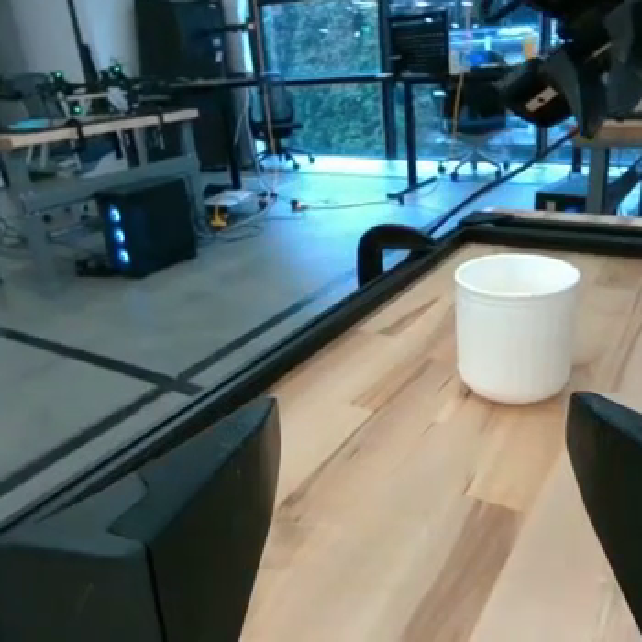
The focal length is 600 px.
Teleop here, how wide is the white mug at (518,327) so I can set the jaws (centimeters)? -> Roughly 8 cm.
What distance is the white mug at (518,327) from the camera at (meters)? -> 0.40 m, roughly.
